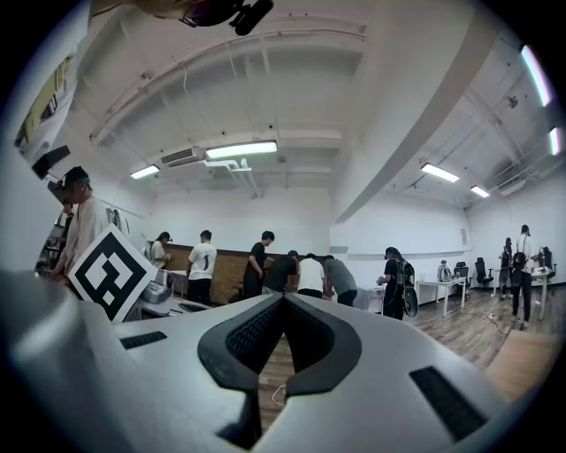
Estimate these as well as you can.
What's the z-distance of the spot at pixel (297, 165) from the camera, in feet? A rough figure will do.
Answer:
10
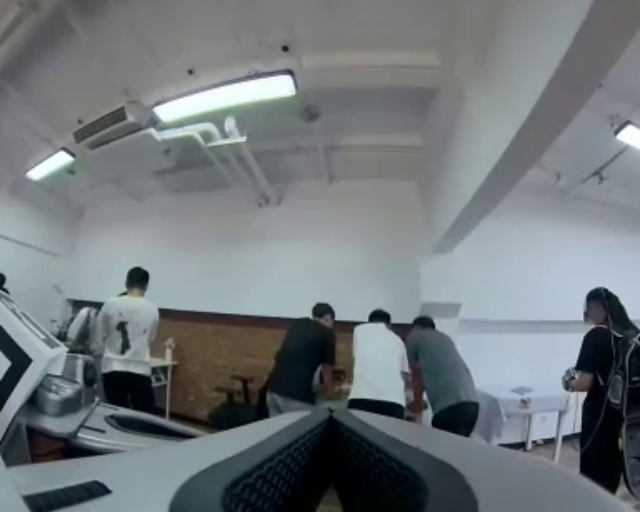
What's the z-distance of the spot at pixel (189, 145) from the camera, in feet? A rough figure will do.
Answer:
9
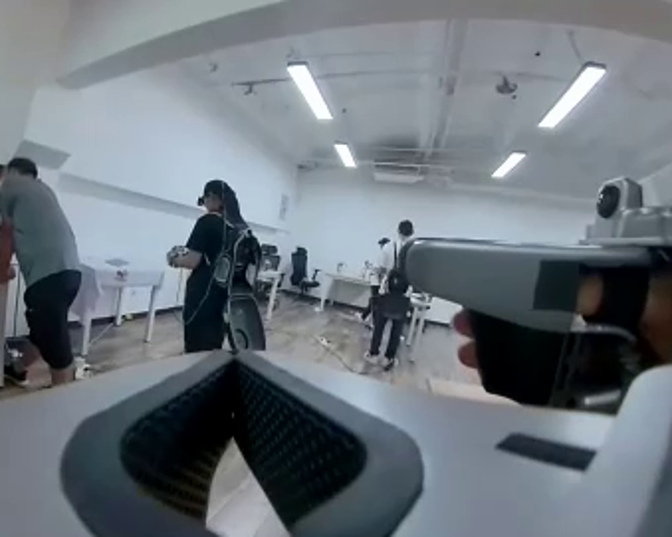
What's the z-distance of the spot at pixel (343, 244) from the camera, in feet? A rough figure will do.
Answer:
22
